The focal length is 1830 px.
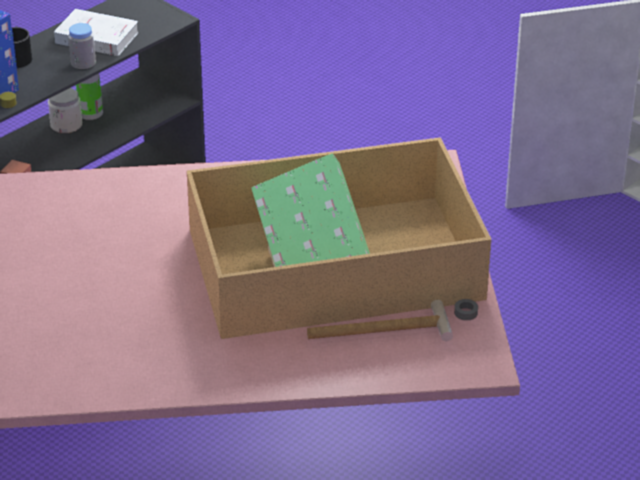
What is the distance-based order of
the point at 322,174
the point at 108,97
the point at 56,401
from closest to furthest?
1. the point at 56,401
2. the point at 322,174
3. the point at 108,97

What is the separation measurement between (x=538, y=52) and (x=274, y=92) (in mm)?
1156

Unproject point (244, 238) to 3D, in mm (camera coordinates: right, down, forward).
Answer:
(-175, -3, 4224)

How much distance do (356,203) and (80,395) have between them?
0.874m

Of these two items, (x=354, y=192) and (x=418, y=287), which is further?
(x=354, y=192)

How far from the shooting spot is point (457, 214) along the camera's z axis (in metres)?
4.166

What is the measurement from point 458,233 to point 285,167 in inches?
16.71

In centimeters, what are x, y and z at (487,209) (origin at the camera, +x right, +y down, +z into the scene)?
(51.5, -9.4, 561.2)

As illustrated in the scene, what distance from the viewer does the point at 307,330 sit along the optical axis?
393.8 centimetres

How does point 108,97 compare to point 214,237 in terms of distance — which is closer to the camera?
point 214,237

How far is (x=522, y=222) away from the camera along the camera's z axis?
556.0 centimetres

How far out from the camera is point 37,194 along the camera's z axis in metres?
4.364

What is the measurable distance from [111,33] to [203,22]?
1673mm

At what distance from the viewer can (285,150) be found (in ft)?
19.230

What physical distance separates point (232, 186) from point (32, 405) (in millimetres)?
738

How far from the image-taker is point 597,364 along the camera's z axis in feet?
16.548

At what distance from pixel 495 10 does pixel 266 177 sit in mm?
2570

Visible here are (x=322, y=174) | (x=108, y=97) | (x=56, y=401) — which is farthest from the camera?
(x=108, y=97)

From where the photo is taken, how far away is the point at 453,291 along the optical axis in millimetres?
4015

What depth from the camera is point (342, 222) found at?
157.31 inches

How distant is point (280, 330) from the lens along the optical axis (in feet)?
13.021

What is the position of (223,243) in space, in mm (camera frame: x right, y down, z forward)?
(-222, 8, 4209)
